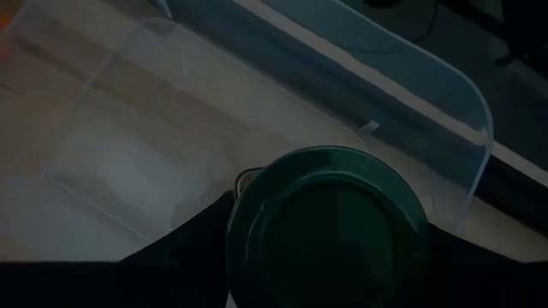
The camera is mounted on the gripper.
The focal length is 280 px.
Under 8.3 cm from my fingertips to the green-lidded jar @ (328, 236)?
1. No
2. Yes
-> 2.
